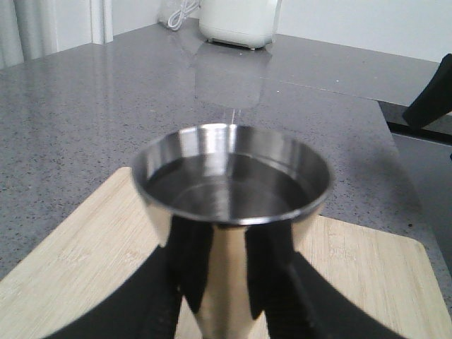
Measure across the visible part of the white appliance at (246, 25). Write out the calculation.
Real size ~ 21.1 cm
Endpoints: (199, 25), (277, 25)
Size in the image = 277 - 199 = 78 px
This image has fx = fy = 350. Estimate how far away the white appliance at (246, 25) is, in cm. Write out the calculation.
Depth = focal length * real size / size in the image = 350 * 21.1 / 78 = 94.7 cm
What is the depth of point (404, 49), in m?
1.18
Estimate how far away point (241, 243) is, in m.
0.07
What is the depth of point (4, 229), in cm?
26.8
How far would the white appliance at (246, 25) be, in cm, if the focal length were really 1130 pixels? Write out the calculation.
Depth = focal length * real size / size in the image = 1130 * 21.1 / 78 = 305.7 cm
